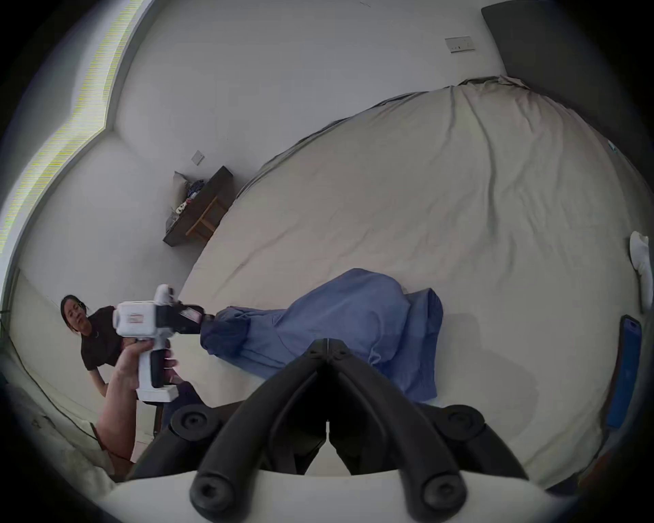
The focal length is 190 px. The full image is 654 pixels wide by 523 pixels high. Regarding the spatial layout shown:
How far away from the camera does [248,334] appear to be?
0.348 m

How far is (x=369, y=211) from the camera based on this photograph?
15.53 inches

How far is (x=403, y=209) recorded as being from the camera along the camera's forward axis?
1.137ft

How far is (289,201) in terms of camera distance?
64.8 cm

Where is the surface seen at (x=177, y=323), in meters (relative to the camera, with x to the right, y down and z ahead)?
(-0.265, 0.109, 0.267)

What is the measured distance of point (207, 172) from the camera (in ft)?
5.084

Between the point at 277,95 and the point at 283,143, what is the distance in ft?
1.258

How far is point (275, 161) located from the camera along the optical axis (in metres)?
1.197

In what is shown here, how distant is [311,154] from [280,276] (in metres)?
0.716

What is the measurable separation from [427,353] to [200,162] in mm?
2109

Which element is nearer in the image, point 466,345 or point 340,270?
point 466,345

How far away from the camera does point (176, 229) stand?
4.601 ft

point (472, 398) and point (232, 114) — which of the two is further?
point (232, 114)

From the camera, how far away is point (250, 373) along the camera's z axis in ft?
1.041

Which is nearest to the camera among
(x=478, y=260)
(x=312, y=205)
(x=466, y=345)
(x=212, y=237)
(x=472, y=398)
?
(x=472, y=398)

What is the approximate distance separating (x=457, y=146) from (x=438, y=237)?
11.90 inches

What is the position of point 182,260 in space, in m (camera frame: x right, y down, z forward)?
(-1.667, -0.017, 1.839)

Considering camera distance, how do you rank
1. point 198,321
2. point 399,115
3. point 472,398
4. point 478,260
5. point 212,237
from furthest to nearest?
point 212,237 → point 399,115 → point 198,321 → point 478,260 → point 472,398

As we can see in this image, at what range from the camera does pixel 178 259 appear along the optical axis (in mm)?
1806

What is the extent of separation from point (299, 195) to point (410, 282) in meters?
0.497

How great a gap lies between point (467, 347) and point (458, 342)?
1.4cm

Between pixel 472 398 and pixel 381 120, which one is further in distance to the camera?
pixel 381 120

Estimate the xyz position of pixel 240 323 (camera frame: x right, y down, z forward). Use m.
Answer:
(-0.169, 0.120, 0.343)
